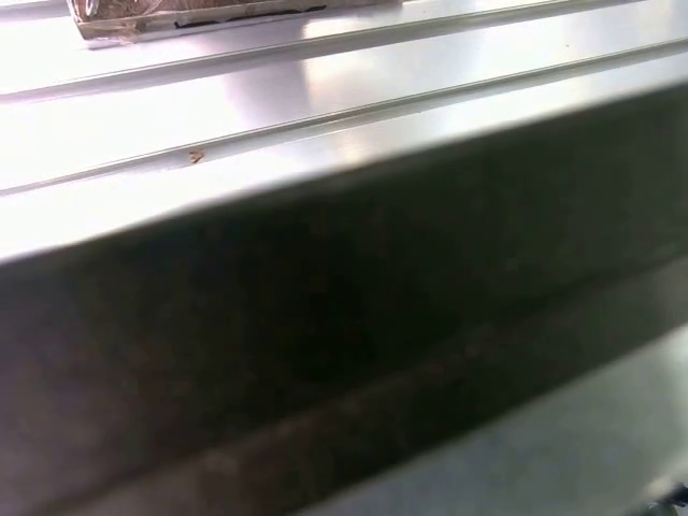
What's the camera-distance offset of the surface at column 348, row 52 beyond the surface at column 101, row 102?
A: 3.2 cm
B: 1.5 cm
Answer:
A: 3.2 cm
If I'm looking through this camera, how far away is the surface at column 596, row 72?
A: 17.9 cm
B: 25.4 cm
Answer:
B: 25.4 cm
Need to know how much deeper the surface at column 323, row 137 is than the surface at column 71, row 196.
A: 3.1 cm
B: 1.9 cm
Answer:
A: 3.1 cm
